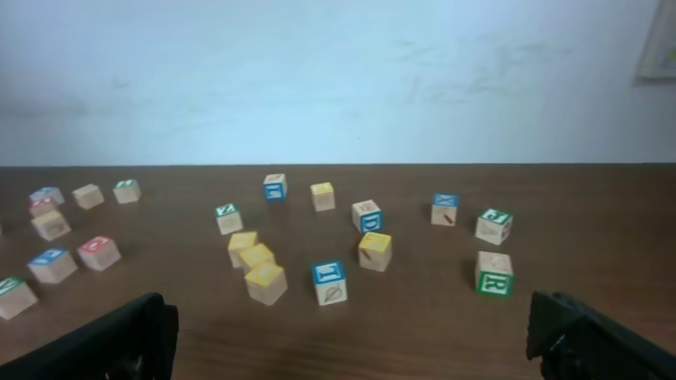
(1) Sorting detections by x ascending, would the red-faced cube at [99, 253] come after or before an object sitting exactly at the image centre?
Solution: before
(2) If this photo were mirrored side-to-side, on which side of centre would the red-faced cube at [99, 253] be: left or right?
Solution: right
